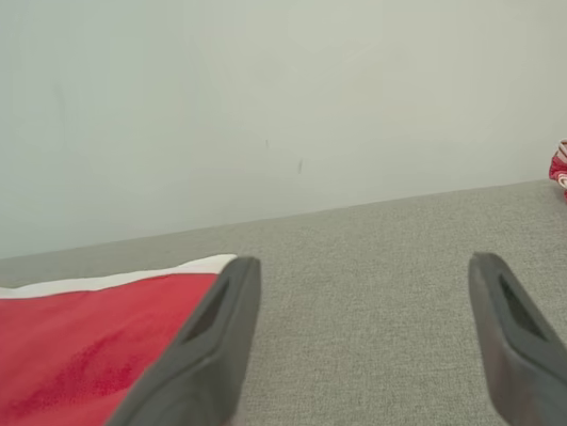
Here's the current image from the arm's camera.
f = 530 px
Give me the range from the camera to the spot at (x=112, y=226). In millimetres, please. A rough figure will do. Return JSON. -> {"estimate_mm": 755}
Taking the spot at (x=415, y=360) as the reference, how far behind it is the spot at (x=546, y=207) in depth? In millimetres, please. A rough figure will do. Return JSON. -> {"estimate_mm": 123}
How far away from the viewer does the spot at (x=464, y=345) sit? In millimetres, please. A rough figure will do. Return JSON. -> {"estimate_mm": 267}
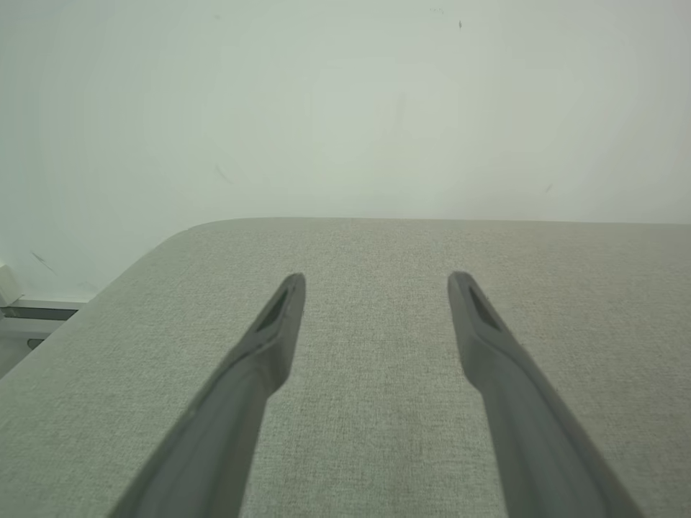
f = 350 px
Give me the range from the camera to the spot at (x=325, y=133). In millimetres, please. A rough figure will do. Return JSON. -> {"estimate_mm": 601}
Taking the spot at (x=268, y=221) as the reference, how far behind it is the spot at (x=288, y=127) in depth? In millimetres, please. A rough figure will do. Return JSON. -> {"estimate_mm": 104}
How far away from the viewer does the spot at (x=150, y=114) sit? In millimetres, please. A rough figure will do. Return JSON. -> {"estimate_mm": 621}
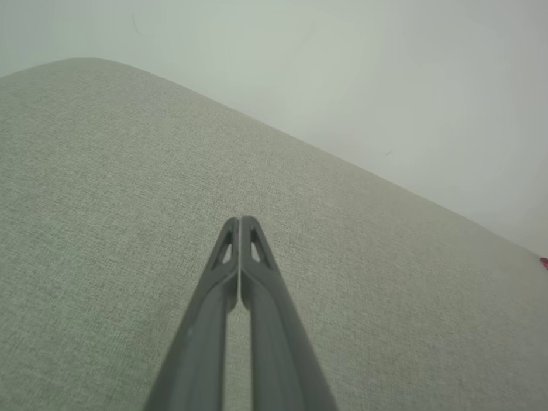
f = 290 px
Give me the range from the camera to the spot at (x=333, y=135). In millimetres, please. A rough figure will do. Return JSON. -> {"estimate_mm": 638}
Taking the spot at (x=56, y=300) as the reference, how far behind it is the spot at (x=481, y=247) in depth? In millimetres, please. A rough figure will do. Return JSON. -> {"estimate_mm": 311}
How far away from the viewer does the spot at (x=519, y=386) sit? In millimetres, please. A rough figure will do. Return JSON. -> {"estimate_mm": 258}
